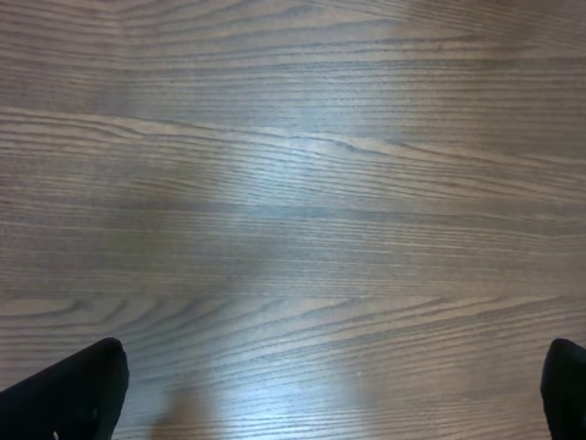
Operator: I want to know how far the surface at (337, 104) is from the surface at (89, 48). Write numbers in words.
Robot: twenty-two centimetres
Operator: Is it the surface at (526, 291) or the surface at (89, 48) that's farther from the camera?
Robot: the surface at (526, 291)
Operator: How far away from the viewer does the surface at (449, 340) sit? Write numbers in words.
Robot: forty-two centimetres
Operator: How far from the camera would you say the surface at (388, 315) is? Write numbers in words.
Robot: forty-one centimetres
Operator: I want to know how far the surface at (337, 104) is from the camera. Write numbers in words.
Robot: thirty-nine centimetres
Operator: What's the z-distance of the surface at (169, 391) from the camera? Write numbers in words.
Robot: thirty-eight centimetres
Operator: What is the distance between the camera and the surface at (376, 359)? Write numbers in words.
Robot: forty-one centimetres
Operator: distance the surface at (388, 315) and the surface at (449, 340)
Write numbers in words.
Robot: eight centimetres
